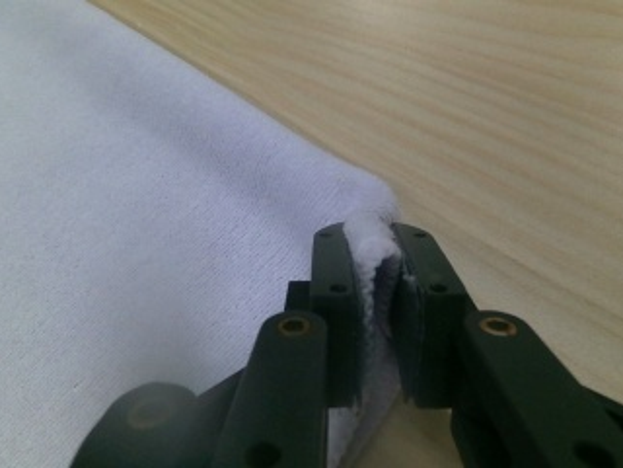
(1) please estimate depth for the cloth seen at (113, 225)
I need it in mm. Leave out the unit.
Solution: 140
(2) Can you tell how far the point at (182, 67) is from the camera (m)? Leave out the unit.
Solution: 0.17
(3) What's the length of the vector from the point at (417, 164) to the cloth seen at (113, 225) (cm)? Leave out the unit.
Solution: 10
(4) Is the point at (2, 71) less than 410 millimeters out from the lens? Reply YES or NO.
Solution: YES
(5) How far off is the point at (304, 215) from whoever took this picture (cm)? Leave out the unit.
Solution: 11
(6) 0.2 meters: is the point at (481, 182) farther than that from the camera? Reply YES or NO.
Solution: NO
